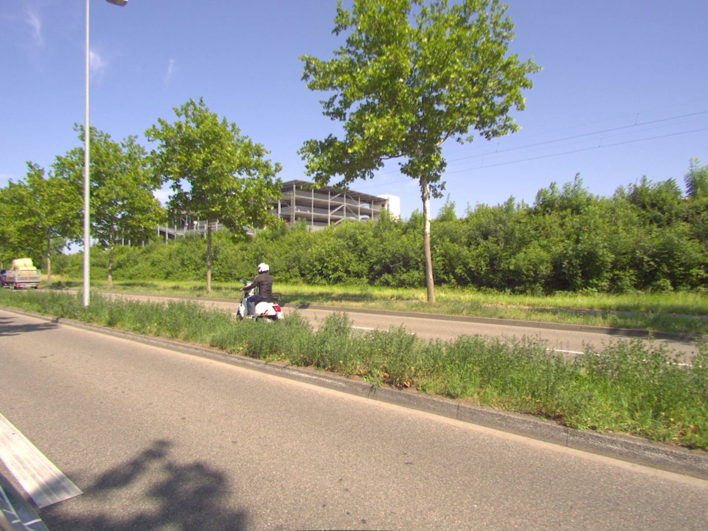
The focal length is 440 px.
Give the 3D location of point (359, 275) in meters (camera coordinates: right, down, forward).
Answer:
(0.44, 0.75, 32.29)

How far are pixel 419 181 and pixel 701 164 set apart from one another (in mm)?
19898

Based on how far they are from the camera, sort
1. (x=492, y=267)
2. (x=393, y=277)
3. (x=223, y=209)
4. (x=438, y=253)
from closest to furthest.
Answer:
(x=223, y=209) < (x=492, y=267) < (x=438, y=253) < (x=393, y=277)

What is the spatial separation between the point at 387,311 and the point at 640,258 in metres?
14.3

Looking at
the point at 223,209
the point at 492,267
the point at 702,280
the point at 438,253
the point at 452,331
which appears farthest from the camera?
the point at 438,253

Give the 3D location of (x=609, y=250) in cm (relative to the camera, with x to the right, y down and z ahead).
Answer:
(1249, -72, 2185)

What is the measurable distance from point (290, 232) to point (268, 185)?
2109cm

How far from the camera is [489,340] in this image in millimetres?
9488

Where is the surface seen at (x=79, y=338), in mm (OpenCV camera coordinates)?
(-6078, 1573, 9681)

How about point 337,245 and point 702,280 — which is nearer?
point 702,280

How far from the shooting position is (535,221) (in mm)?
28126

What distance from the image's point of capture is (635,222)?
2411 cm

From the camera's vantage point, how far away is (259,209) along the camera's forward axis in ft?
85.0

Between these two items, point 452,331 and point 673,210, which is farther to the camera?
point 673,210

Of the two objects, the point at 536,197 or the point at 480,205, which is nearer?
the point at 536,197

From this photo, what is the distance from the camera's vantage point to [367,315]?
1519 centimetres

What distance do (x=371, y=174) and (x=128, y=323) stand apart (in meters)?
10.9

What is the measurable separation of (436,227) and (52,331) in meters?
25.3

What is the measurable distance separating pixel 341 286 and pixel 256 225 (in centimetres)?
819

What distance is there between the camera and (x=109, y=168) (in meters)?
32.5

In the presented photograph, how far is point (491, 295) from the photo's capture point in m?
20.4

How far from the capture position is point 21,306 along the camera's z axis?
15960mm

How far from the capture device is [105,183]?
32390 mm
